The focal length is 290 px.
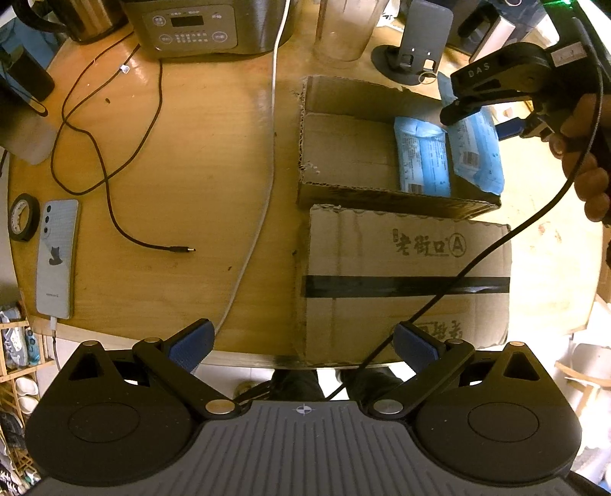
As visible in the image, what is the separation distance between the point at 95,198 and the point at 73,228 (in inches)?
1.94

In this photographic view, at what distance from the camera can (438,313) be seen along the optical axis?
232 millimetres

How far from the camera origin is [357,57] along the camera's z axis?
323 mm

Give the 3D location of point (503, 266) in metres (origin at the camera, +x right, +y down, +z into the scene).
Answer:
(0.211, 0.010, 0.244)

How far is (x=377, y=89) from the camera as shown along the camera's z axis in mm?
267

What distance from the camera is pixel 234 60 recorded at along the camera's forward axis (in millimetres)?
324

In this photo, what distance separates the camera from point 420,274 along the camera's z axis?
0.764 feet

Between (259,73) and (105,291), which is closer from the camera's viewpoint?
(105,291)

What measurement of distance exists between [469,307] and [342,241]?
0.142 metres

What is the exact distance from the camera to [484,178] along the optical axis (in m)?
0.218

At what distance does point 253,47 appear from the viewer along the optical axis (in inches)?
10.82

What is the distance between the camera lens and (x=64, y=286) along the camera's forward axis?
0.263 m

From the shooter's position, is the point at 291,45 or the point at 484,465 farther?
the point at 291,45

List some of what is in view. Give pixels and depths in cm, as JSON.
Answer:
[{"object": "box", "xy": [350, 146], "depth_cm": 32.3}]

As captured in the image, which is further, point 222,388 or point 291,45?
point 222,388

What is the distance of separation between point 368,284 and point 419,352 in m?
0.122

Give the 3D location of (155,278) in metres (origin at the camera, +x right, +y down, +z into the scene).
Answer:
(-0.165, 0.024, 0.289)

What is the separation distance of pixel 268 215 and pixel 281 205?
1.8 centimetres
